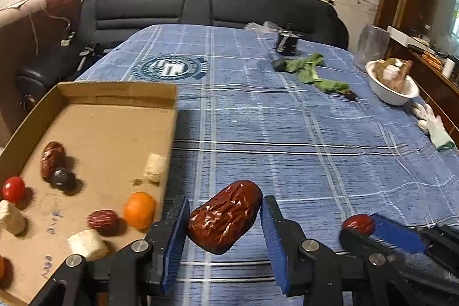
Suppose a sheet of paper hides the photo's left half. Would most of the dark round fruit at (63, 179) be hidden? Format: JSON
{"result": "yes"}

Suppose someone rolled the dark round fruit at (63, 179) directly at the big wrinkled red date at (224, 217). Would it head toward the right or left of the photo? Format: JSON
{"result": "right"}

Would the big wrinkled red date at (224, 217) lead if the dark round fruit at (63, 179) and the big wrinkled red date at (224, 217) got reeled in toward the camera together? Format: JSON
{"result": "yes"}

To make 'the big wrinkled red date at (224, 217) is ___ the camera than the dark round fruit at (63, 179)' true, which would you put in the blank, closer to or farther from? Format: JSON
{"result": "closer to"}

